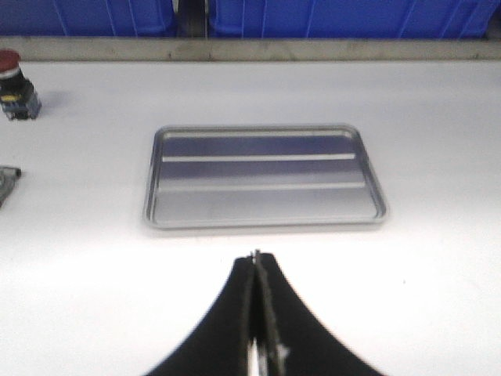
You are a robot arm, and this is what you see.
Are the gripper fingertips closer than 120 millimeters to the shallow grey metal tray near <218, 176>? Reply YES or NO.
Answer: NO.
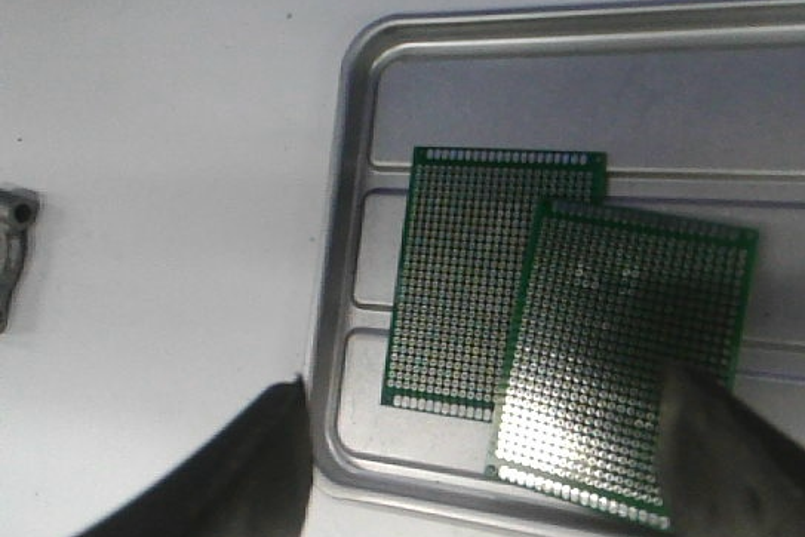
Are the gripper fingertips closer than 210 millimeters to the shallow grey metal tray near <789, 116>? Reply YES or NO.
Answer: YES.
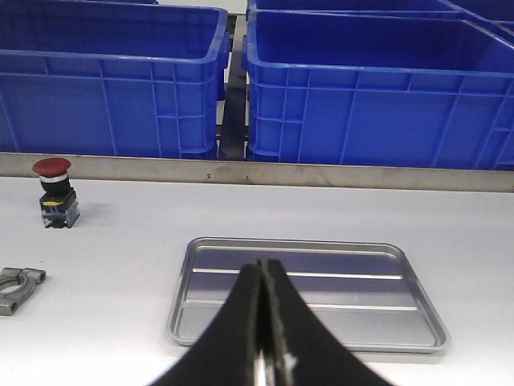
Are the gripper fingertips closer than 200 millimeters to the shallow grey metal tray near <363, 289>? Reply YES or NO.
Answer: NO.
